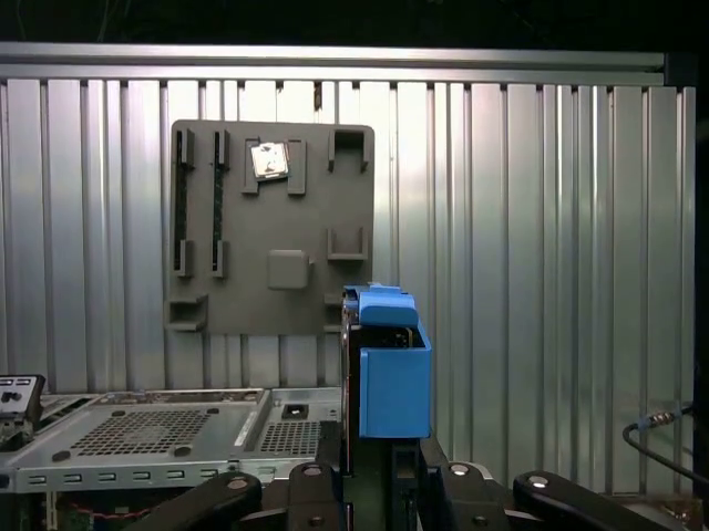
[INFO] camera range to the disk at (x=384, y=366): 12.1 centimetres.
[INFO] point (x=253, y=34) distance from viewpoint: 125.8 centimetres.
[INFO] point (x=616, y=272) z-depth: 47.8 centimetres.
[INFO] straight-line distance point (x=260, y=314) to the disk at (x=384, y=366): 35.0 centimetres.
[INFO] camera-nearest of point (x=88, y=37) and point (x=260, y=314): Point (x=260, y=314).
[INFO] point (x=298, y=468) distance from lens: 11.4 centimetres.
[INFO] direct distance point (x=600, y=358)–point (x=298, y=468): 46.5 centimetres.
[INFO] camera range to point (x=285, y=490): 10.8 centimetres.
